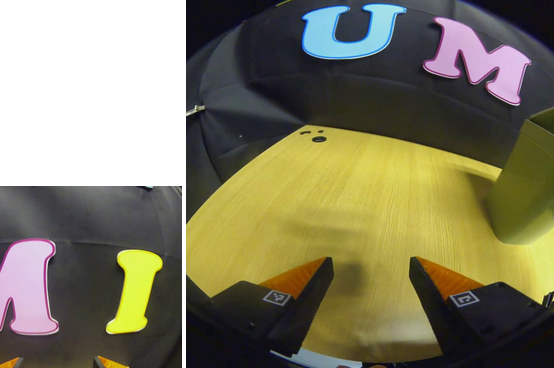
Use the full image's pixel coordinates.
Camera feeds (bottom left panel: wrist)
[request] Looking at this photo, is point (166, 349) or point (84, 202) farther from where the picture was taken?
[reply] Point (166, 349).
[request] In this image, which is closer: point (163, 296) or point (121, 236)?
[reply] Point (121, 236).
[request] Give me the depth of point (126, 285). In centimetres, please.
[reply] 43.1 cm.
